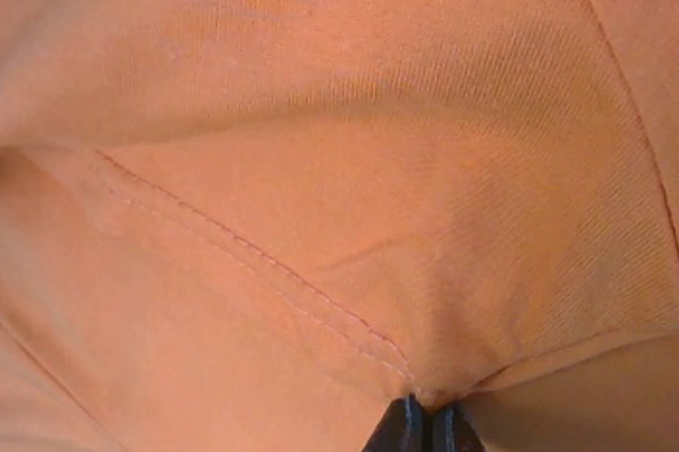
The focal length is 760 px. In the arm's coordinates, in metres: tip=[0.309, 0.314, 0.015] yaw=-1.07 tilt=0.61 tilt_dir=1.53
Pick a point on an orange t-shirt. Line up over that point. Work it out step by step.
Orange t-shirt: at (633, 154)
Spot straight below the gripper: (446, 398)
Error right in the picture ≈ 0.032 m
Error up in the picture ≈ 0.058 m
Picture right, in the arm's axes = (cos(yaw), sin(yaw)) = (cos(-1.07), sin(-1.07)) = (0.480, -0.877)
Picture up, in the arm's axes = (-sin(yaw), cos(yaw)) = (0.877, 0.480)
Move = error right × picture right + error up × picture up = 0.032 × (0.480, -0.877) + 0.058 × (0.877, 0.480) = (0.066, 0.000) m
Target = tip + move = (0.309, 0.314) + (0.066, 0.000) = (0.375, 0.314) m
Distance to move = √(0.066² + 0.000²) = 0.066 m
Lined up to begin with (within 0.02 m)? 0.066 ≥ 0.02, so no
